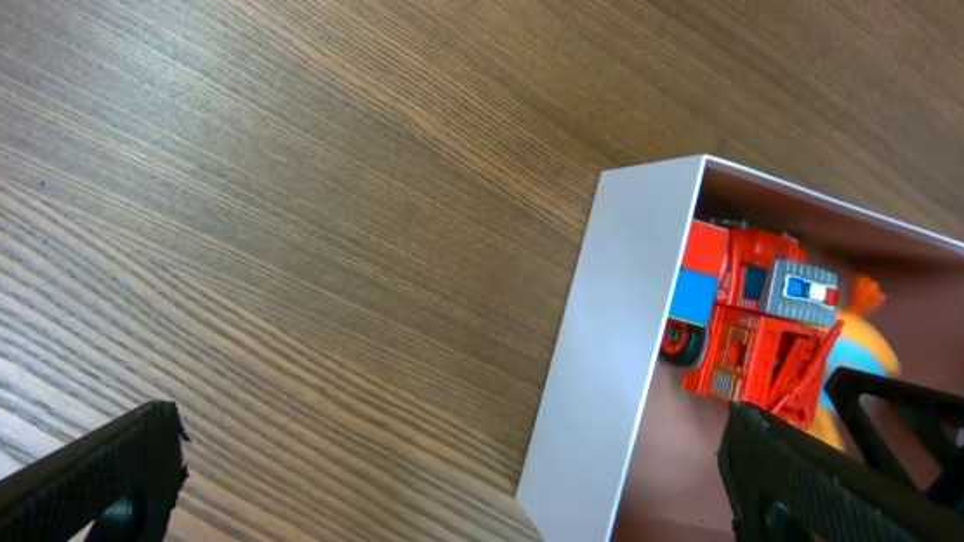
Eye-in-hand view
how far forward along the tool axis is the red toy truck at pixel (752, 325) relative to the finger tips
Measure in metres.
Approx. 0.144 metres.
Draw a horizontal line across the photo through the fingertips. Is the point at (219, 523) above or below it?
The point at (219, 523) appears below the fingertips in the photo.
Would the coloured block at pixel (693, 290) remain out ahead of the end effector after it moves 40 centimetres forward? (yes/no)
no
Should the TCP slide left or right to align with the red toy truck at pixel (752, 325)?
Right!
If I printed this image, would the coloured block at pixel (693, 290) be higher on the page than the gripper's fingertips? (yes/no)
Yes.
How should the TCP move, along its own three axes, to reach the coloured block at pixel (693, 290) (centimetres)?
You'd move 11.4 centimetres right, 7.1 centimetres down and 15.7 centimetres forward.
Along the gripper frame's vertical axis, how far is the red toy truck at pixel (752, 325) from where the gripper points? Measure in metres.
The up/down offset of the red toy truck at pixel (752, 325) from the tool axis, in the gripper's own frame, is 0.082 metres down.
